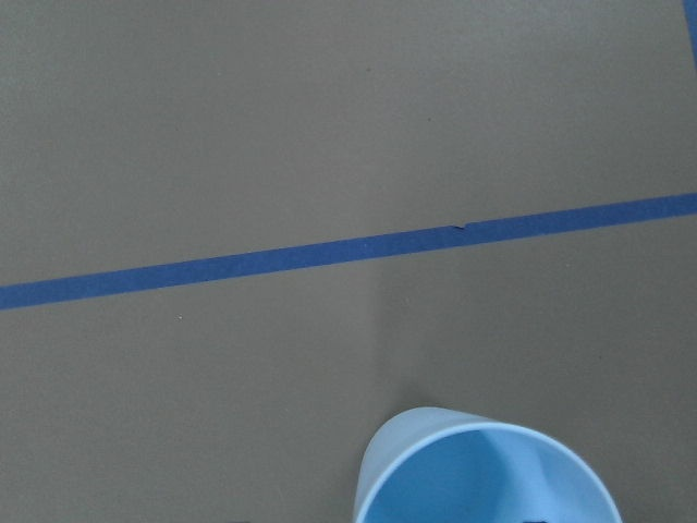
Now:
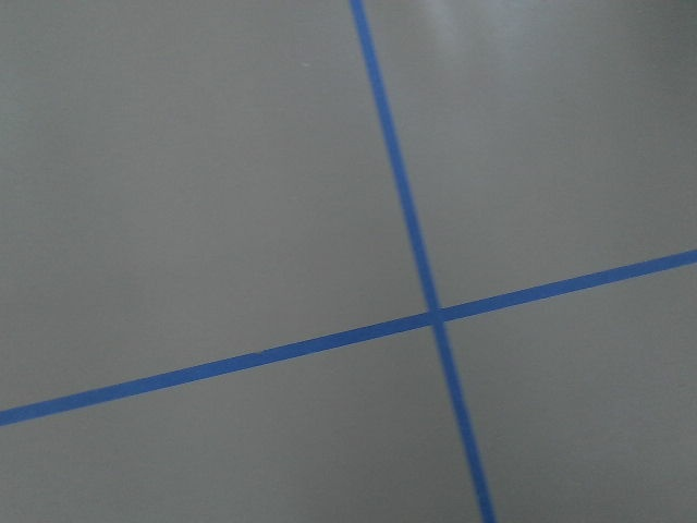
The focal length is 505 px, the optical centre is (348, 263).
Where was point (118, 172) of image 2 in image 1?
out of view
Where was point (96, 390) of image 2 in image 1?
[297, 251]
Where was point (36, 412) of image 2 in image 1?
[205, 276]
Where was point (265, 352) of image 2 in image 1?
[553, 216]
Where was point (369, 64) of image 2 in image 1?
out of view
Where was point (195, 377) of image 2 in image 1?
[447, 244]
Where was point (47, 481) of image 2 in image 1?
[216, 384]
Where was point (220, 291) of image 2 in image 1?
[488, 118]
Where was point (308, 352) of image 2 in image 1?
[618, 222]
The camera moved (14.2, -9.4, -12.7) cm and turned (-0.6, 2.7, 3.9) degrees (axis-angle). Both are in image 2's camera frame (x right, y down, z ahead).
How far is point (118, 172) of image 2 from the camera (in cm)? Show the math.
In image 1: out of view, so can't triangulate
Estimated depth: about 36.5 cm
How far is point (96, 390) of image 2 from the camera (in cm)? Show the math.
In image 1: (297, 251)
Lens distortion: small
Without the rotation = (297, 251) rotated by (0.6, -2.7, -3.9) degrees = (272, 250)
Parallax in x = 272 - 96 = 176 px
Pixels from centre = 272 - 348 = -76 px
Depth = (focal length * move right - pixels from centre * move ahead) / parallax = (505 * 14.2 - (-76) * (-12.7)) / 176 = (7171 - 965.2) / 176 = 6205.8 / 176 = 35.3 cm
